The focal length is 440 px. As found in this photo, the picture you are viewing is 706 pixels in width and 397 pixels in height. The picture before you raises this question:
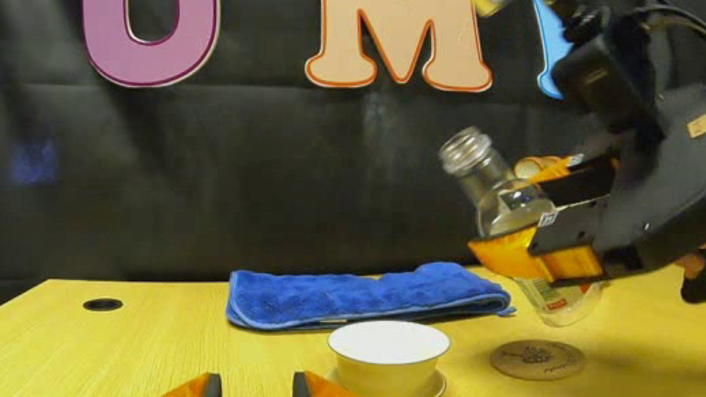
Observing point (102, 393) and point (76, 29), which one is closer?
point (102, 393)

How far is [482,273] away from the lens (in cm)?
71.7

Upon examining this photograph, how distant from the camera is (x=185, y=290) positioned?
0.599 metres

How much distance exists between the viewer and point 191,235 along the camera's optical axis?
0.635 m

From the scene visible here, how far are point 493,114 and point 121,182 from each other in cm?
62.5

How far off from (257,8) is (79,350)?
571 mm

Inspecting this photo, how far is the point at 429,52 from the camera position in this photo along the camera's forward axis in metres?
0.666

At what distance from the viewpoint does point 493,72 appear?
712 mm

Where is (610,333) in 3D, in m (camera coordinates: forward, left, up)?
(0.400, -0.293, -0.165)

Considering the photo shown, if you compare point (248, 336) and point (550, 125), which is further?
point (550, 125)

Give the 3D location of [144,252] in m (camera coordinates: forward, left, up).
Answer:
(0.619, 0.321, -0.099)

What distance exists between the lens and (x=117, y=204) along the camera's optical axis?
0.592 m

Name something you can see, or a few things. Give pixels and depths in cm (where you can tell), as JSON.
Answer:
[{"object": "water bottle", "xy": [495, 196]}, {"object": "uncovered teacup", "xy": [391, 359], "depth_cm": 26.8}, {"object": "coaster", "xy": [539, 359], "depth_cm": 35.4}, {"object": "blue cloth", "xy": [363, 297], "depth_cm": 46.8}]

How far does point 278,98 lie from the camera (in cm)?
61.8

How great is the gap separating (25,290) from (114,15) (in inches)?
20.63

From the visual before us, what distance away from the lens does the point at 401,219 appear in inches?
27.95

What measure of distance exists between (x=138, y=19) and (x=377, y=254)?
22.20 inches

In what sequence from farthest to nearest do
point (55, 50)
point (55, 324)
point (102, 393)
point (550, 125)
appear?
point (550, 125) → point (55, 50) → point (55, 324) → point (102, 393)
